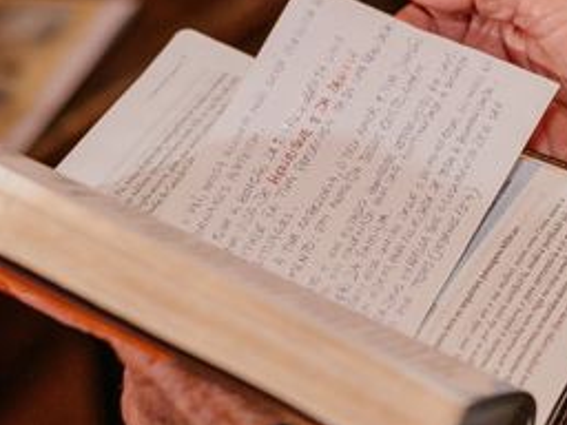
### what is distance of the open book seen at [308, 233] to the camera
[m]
About 0.738 meters

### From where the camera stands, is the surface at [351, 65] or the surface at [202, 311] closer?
The surface at [202, 311]

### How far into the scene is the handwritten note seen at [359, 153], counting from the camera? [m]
About 0.748 meters

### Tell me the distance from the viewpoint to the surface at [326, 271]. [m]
About 0.734 meters

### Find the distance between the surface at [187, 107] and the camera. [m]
About 0.767 meters

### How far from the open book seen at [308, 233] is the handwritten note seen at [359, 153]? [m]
About 0.032 meters

